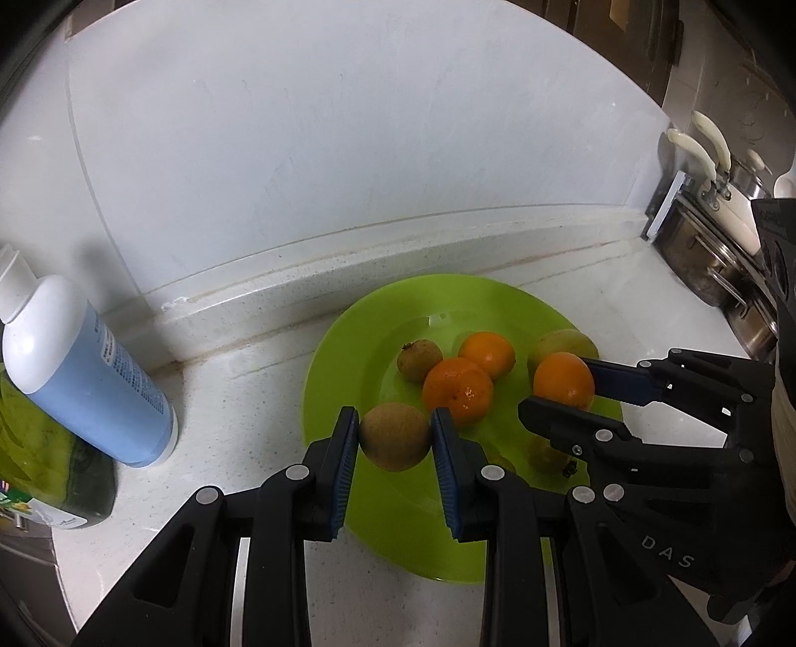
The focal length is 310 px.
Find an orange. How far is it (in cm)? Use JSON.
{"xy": [457, 385], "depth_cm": 16.1}
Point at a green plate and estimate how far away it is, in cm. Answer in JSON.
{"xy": [393, 513], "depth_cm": 13.9}
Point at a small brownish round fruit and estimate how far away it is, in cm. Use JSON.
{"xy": [393, 432], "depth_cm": 10.5}
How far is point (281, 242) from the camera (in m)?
0.186
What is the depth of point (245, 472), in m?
0.155
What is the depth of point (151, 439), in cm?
12.9
